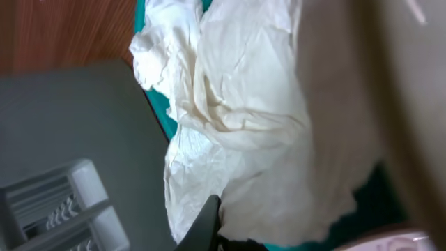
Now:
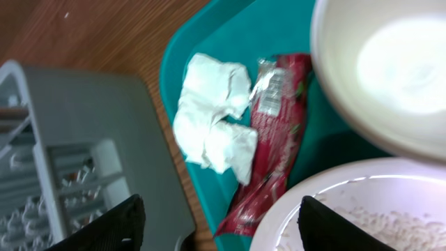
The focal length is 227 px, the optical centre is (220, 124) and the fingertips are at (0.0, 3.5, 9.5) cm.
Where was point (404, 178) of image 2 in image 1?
out of view
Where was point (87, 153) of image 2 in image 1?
[67, 180]
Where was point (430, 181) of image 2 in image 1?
out of view
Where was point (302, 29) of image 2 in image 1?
out of view
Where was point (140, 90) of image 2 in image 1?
[126, 73]
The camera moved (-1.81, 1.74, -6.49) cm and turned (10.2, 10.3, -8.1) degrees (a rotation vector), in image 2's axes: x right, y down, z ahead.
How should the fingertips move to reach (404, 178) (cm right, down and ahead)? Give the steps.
Same point in image 1: out of view, so can't triangulate
Depth by eye ~ 11.8 cm
Right of the camera ~ 9.7 cm
Down from the camera ~ 2.9 cm
From the fingertips = (right, down, depth) - fingertips = (9.7, 2.9, 11.8) - (0.0, 3.5, 9.5) = (9.7, -0.6, 2.3) cm
If I closed now, would that point be between the fingertips? no
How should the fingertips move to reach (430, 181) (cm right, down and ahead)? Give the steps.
Same point in image 1: out of view, so can't triangulate
Depth by eye ~ 11.3 cm
Right of the camera ~ 10.6 cm
Down from the camera ~ 2.9 cm
From the fingertips = (right, down, depth) - fingertips = (10.6, 2.9, 11.3) - (0.0, 3.5, 9.5) = (10.6, -0.6, 1.8) cm
If I closed now, would that point be between the fingertips? no
